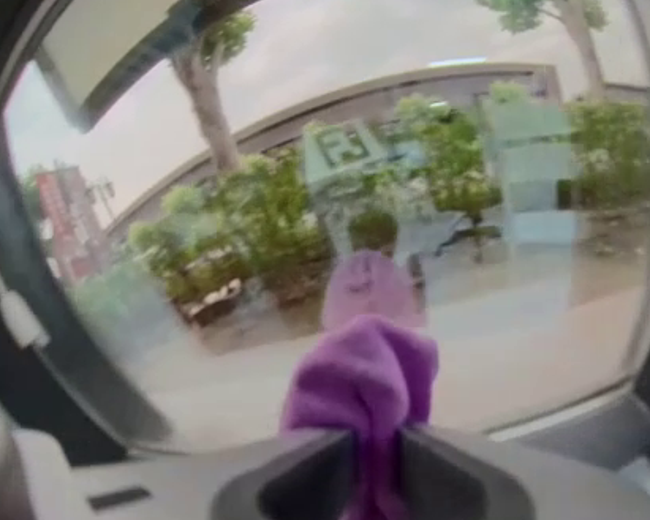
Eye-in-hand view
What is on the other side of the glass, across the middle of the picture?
It is a row of leafy green bushes.

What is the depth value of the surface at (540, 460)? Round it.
around 4 cm

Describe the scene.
The view looks out through a large window with dark edges, and there are faint reflections on the glass. Outside are green plants, tree trunks, a long low building and a cloudy sky. A gripper is in the foreground at the bottom.

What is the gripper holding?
A bunched purple cloth.

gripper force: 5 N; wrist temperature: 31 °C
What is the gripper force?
5 N

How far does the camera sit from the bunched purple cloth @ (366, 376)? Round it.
around 9 cm

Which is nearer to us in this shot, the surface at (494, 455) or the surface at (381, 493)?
the surface at (494, 455)

